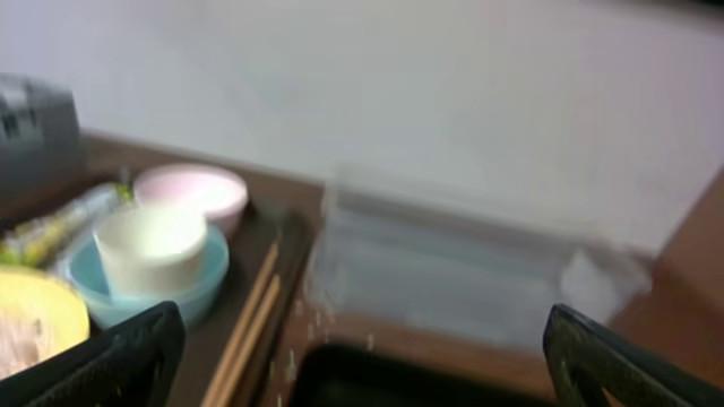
Q: Is the gripper to the left of the light blue bowl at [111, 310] in the image?
A: Nope
Q: Is the gripper to the left of the chopstick at [230, 355] in the image?
A: Nope
Q: How much should the hand move up or down, in its own frame, to line up with the chopstick at [230, 355]? In m, please. Leave out the unit. Positive means up.
A: -0.159
Q: Along the line the hand is pointing, how far ahead of the fingertips does the light blue bowl lie? In m, please. Leave out the unit.
A: 0.139
